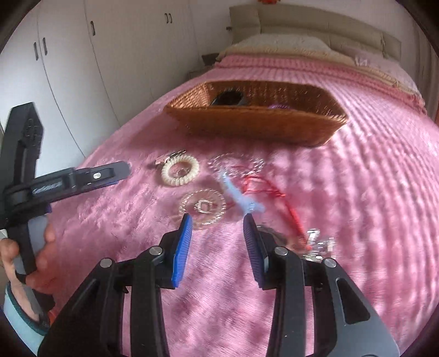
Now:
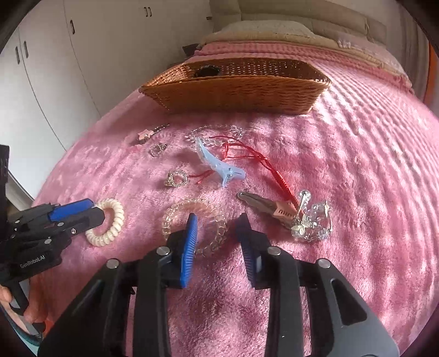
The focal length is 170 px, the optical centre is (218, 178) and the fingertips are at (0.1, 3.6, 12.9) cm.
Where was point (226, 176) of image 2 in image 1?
[247, 210]
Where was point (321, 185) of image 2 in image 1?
[328, 222]
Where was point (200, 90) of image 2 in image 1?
[223, 118]
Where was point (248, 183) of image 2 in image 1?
[266, 217]
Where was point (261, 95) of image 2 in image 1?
[281, 128]
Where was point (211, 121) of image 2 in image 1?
[233, 148]
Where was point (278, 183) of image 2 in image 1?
[291, 218]
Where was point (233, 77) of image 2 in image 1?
[256, 109]
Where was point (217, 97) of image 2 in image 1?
[239, 125]
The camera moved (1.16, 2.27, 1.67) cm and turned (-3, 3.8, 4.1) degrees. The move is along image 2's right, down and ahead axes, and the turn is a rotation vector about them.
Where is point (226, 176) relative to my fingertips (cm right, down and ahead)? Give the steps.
Same point in image 1: (247, 210)
Lens distortion: small
Corrected for the turn = (247, 210) rotated by (3, -3.8, -4.1) degrees = (237, 199)
Shift in y = 199 - 176 = 23 px
Pixels from centre = 199 - 178 = 21 px
Depth = (focal length * move down - pixels from centre * move ahead) / shift = (170 * 2.27 - 21 * 1.67) / 23 = (385.9 - 35.07) / 23 = 350.83 / 23 = 15.3 cm
Right of the camera = (x - centre x) * depth / focal length = (226 - 218) * 15.3 / 170 = 0.7 cm
Down from the camera = (y - centre y) * depth / focal length = (176 - 178) * 15.3 / 170 = -0.2 cm
Offset = (right, down, depth) - fingertips = (0.7, -0.2, 15.3) - (0.1, 3.6, 12.9) = (0.6, -3.8, 2.4) cm
Would closing now pinch that exact spot? no
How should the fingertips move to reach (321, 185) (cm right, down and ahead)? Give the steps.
Same point in image 1: (328, 222)
Lens distortion: too large to triangulate
Estimated depth ~ 13.6 cm
Right of the camera ~ 9.4 cm
Down from the camera ~ 0.6 cm
Offset = (right, down, depth) - fingertips = (9.4, 0.6, 13.6) - (0.1, 3.6, 12.9) = (9.3, -3.0, 0.7) cm
Would closing now pinch that exact spot? no
